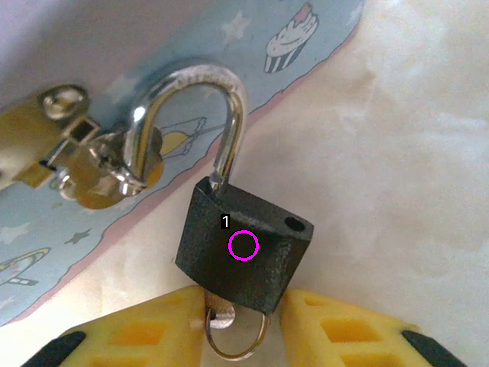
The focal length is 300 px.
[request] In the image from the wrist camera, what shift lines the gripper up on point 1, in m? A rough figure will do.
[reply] left: 0.00 m, up: 0.03 m
